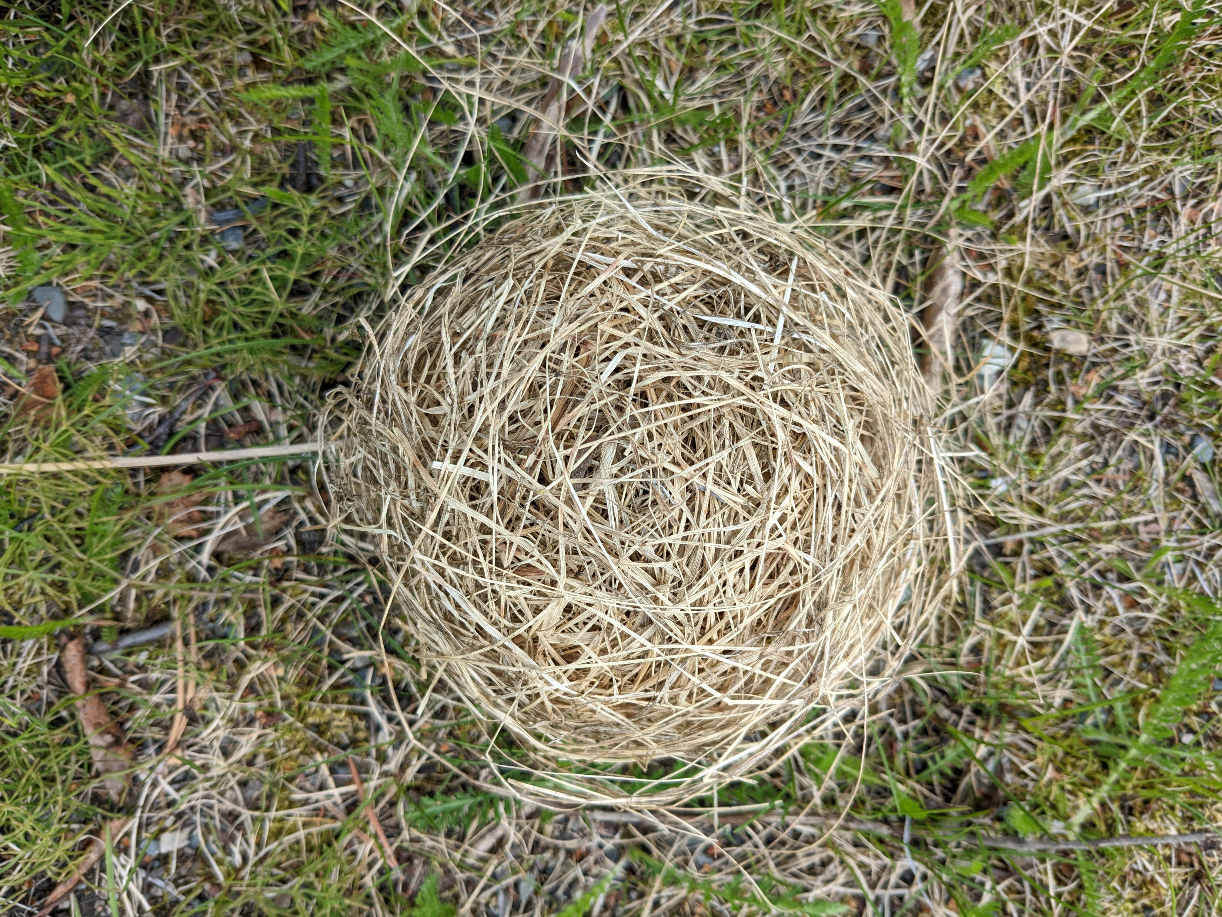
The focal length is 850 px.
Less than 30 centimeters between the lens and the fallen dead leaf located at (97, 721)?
Yes
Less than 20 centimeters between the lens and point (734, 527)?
Yes
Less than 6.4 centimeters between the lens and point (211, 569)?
No
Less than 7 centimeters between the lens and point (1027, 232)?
No
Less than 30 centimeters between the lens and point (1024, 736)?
Yes
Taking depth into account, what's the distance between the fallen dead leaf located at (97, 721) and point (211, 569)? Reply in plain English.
Measured in 3D, the distance from the fallen dead leaf located at (97, 721) to point (211, 569) is 3.3 centimeters.
